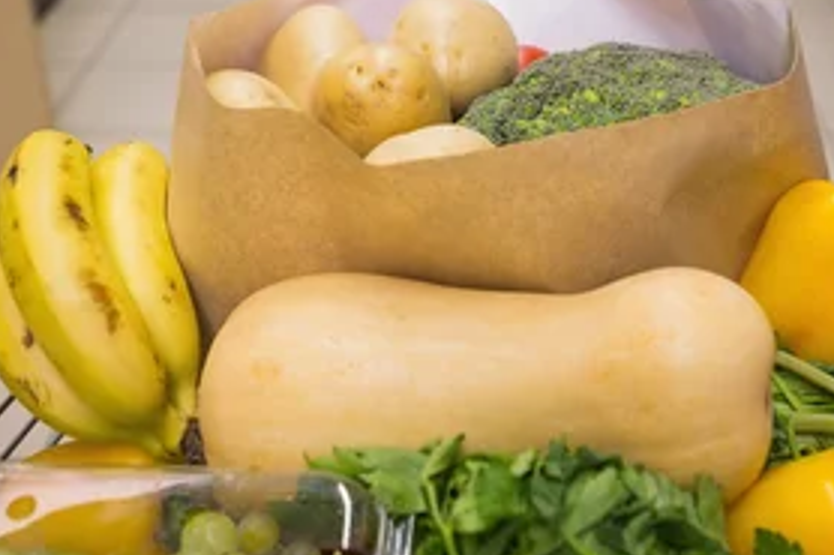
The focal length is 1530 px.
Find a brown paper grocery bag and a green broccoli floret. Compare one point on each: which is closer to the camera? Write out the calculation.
Brown paper grocery bag: at (496, 193), depth ~ 67.2 cm
Green broccoli floret: at (601, 91), depth ~ 74.7 cm
Compare the depths: 67.2 < 74.7
Closer: brown paper grocery bag
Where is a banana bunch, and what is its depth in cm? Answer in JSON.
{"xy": [88, 295], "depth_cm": 69.0}
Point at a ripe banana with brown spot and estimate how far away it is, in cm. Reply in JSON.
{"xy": [76, 283], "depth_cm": 69.1}
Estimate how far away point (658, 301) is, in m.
0.659
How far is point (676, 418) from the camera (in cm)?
64.2
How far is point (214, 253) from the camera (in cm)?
71.1
